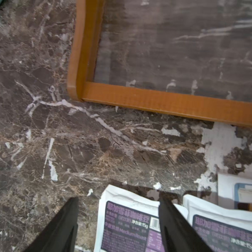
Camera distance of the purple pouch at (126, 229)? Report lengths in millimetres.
Estimated at 161 millimetres.

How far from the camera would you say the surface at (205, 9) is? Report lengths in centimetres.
It's 16.2 centimetres away.

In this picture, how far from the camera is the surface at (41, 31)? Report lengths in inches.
Roughly 7.7 inches.

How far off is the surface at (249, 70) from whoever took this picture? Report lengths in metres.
I'd estimate 0.155 metres.

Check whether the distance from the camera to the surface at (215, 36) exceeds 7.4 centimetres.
yes

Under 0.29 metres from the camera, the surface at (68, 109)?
yes

